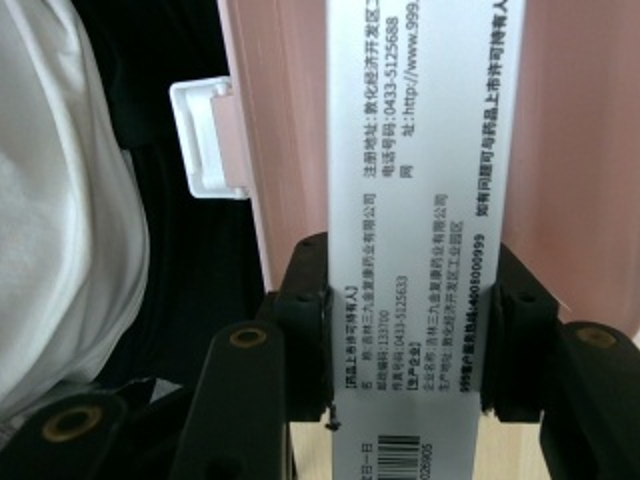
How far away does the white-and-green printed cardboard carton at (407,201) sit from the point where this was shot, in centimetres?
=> The camera is 7.2 centimeters from the white-and-green printed cardboard carton at (407,201).
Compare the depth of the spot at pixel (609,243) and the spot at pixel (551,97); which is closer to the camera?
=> Pretty sure it's the spot at pixel (609,243).
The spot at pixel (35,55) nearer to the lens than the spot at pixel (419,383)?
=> Nope
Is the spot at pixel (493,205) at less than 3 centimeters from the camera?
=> Nope
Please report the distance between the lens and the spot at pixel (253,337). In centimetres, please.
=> It's roughly 7.2 centimeters from the lens.
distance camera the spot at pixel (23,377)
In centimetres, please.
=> 28.5 centimeters, roughly.
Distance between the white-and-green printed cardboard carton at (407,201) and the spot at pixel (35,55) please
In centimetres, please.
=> Looks like 26.2 centimeters.
